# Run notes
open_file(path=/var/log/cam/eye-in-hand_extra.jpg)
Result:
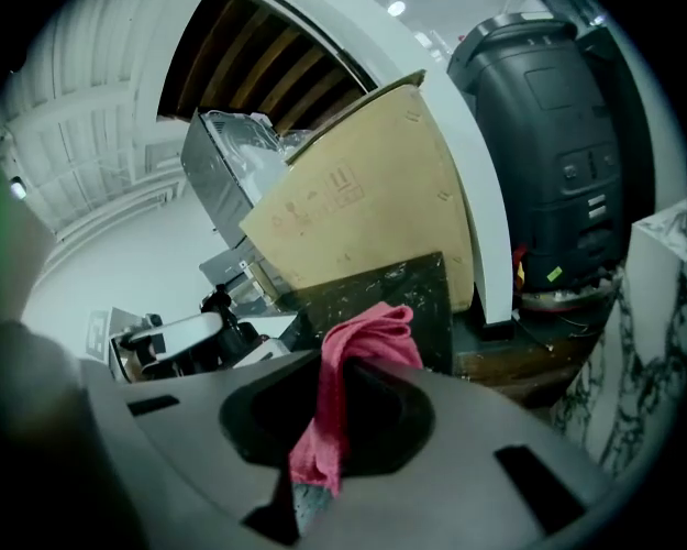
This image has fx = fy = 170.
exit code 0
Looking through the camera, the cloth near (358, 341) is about 10.1 centimeters away.
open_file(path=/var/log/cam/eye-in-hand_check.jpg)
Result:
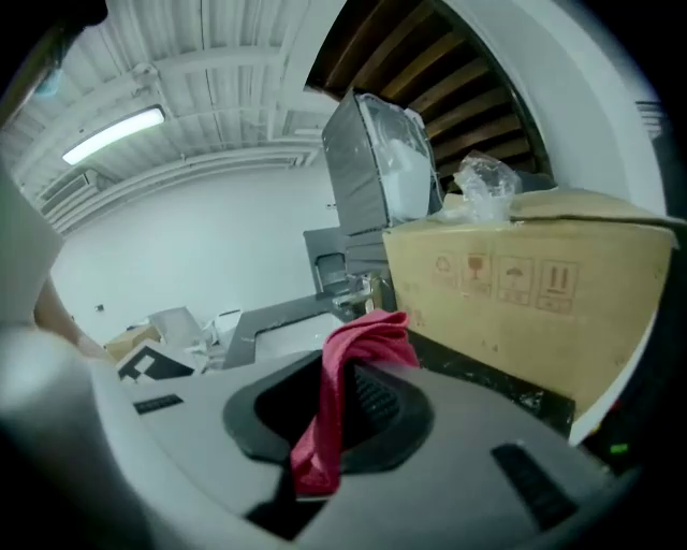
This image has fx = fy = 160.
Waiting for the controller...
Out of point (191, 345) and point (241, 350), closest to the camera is point (241, 350).
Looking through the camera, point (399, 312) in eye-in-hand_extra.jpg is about 11.4 centimeters away.
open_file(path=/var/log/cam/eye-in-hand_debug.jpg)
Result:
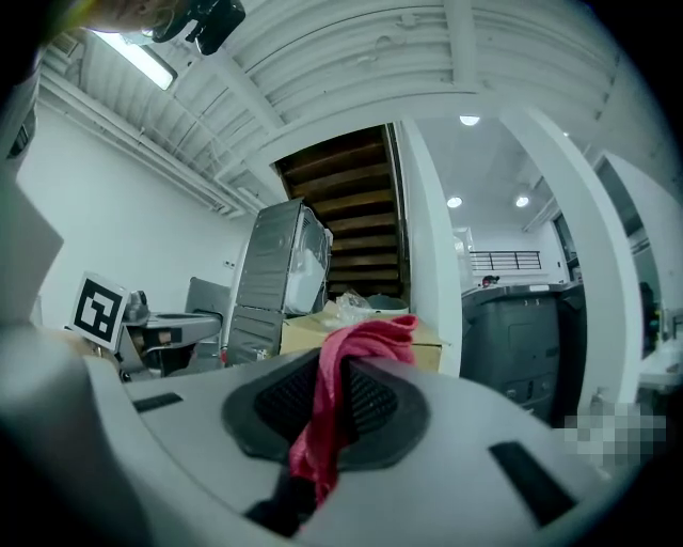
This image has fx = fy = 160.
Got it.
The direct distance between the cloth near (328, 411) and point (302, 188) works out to 205.0 centimeters.
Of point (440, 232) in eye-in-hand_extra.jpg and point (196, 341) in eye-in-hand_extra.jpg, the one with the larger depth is point (440, 232) in eye-in-hand_extra.jpg.
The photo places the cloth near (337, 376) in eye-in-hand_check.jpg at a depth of 9.1 centimeters.
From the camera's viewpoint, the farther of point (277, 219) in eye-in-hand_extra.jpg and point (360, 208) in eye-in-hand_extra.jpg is point (277, 219) in eye-in-hand_extra.jpg.
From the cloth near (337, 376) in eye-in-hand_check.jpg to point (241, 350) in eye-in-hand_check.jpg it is 47.0 centimeters.
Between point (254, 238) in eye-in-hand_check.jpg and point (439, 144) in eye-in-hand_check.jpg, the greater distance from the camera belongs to point (254, 238) in eye-in-hand_check.jpg.
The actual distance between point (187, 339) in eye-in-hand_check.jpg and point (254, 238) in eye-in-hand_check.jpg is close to 153.2 centimeters.
